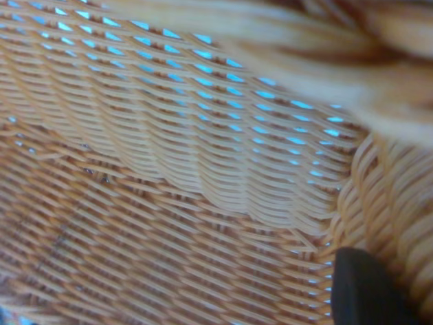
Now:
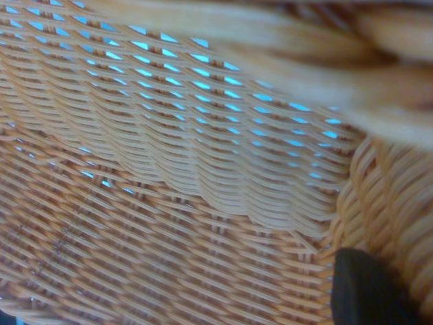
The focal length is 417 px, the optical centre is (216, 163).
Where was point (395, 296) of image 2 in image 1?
on the gripper
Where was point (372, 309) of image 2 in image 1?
on the gripper
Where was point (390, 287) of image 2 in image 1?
on the gripper
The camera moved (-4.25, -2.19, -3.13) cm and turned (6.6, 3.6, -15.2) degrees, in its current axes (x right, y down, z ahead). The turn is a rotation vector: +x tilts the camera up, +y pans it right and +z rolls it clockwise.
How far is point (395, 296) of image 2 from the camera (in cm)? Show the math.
Same point in image 1: it moves with the camera, so can't triangulate
Estimated depth ≈ 9.5 cm
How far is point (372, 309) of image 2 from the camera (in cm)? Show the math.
Same point in image 1: it moves with the camera, so can't triangulate
Estimated depth ≈ 9.0 cm
